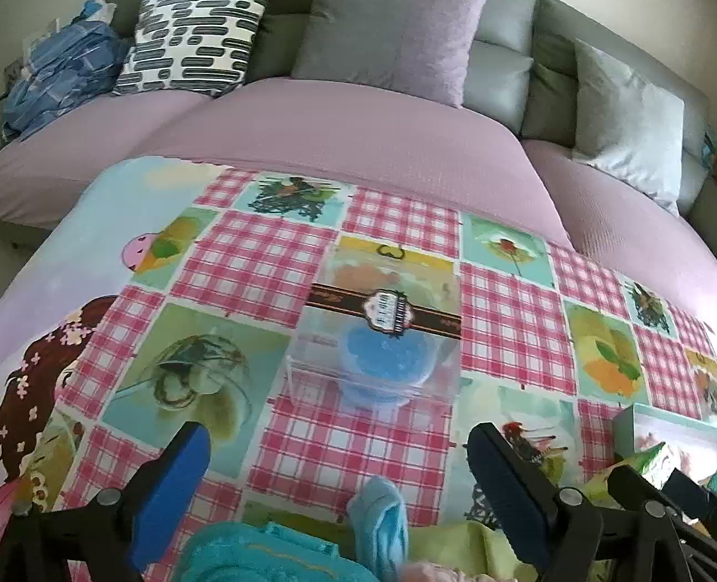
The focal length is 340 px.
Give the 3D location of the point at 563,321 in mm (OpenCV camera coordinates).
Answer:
(210, 25, 304)

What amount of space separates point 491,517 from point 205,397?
0.699ft

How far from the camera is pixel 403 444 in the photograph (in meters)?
0.208

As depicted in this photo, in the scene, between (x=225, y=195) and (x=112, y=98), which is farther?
(x=112, y=98)

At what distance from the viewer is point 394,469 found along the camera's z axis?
0.196 meters

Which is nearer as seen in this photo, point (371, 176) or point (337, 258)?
point (337, 258)

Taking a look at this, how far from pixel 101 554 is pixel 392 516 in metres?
0.111

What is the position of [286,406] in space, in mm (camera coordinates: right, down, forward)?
(-48, 77, 215)

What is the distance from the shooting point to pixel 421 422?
0.725 feet

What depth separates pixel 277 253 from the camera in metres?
0.306

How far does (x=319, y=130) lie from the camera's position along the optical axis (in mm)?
512

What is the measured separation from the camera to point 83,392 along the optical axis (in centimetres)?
18.9

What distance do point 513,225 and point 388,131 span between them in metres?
0.267

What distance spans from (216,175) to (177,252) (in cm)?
14.5

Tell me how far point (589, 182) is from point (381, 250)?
1.977ft

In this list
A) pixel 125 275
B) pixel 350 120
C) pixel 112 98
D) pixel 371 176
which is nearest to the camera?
pixel 125 275

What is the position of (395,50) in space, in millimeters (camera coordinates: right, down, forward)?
(93, -551, 636)

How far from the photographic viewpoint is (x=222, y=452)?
18.6 cm

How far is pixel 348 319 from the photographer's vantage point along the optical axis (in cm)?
19.1

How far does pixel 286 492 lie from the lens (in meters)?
0.177

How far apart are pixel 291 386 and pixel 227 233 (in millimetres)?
173

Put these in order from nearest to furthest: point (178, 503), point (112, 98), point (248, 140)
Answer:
1. point (178, 503)
2. point (248, 140)
3. point (112, 98)

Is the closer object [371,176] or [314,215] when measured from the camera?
[314,215]
